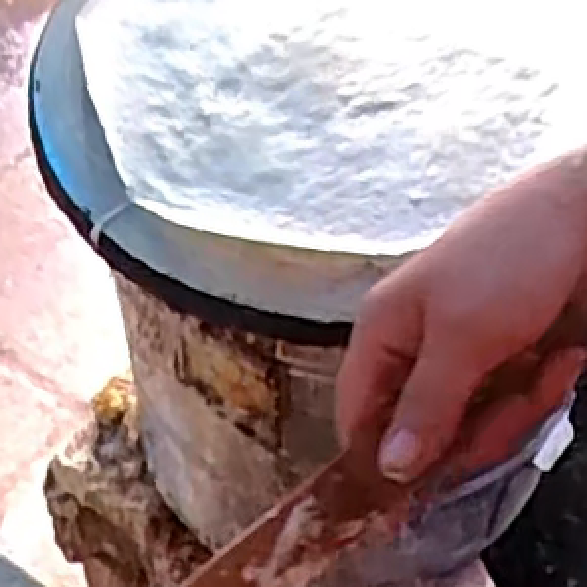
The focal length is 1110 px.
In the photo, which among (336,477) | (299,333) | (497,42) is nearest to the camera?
(336,477)

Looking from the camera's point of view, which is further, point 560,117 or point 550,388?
point 560,117

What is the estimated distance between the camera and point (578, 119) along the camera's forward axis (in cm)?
62.2

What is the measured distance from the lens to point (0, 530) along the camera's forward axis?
134.6cm

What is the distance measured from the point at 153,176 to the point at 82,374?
868mm

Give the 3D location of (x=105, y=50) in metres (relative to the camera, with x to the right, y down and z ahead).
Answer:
(-0.113, -0.147, 0.673)

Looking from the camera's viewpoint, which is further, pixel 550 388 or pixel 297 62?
pixel 297 62

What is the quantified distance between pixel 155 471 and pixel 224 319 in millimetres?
348

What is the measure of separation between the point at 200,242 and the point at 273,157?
0.068 m

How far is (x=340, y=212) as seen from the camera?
59.9cm

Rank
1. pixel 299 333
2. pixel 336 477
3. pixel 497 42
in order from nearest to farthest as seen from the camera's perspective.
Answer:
pixel 336 477, pixel 299 333, pixel 497 42

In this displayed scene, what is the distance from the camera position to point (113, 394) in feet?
3.112

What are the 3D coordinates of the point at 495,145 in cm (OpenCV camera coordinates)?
(11.4, -8.4, 62.1)

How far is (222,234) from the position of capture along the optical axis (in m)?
0.588

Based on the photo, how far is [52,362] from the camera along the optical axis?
57.01 inches

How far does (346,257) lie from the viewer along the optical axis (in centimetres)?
58.2

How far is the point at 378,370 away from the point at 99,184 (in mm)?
269

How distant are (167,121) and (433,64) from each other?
0.158 meters

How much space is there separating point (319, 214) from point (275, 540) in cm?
23.7

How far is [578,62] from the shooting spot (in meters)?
0.630

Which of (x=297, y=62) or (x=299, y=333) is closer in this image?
(x=299, y=333)

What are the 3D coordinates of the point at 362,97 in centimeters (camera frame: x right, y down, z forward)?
(4.0, -11.2, 63.2)

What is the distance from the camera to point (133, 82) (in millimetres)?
657
